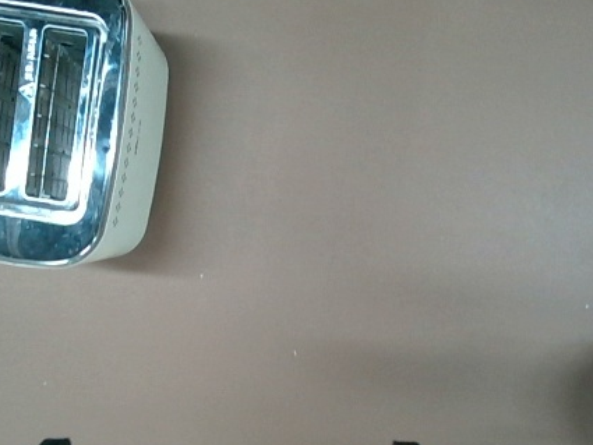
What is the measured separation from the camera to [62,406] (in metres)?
0.613

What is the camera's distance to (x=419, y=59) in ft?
2.072

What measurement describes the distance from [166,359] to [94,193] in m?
0.254

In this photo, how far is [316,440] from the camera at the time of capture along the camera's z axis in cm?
62.4

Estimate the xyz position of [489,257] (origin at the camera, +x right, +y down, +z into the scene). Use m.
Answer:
(0.221, 0.041, 0.633)

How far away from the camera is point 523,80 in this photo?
636 millimetres

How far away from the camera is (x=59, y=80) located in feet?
1.591

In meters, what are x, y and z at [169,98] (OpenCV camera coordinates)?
(-0.145, -0.140, 0.621)

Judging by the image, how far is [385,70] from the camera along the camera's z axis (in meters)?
0.630

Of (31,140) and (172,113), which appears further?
(172,113)

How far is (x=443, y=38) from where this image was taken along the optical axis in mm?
633

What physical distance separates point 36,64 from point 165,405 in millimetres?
391

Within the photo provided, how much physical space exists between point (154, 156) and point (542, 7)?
0.461 meters

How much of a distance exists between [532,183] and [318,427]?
37.4 centimetres

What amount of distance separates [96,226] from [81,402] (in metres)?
0.284

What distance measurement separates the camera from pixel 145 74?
50.9 centimetres

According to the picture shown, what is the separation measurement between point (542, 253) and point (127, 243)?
0.464m

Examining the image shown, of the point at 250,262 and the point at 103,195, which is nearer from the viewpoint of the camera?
the point at 103,195

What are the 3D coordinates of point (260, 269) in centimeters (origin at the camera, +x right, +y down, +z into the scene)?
(-4.2, 5.5, 62.2)

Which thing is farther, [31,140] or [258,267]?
[258,267]

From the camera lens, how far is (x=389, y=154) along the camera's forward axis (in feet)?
2.064
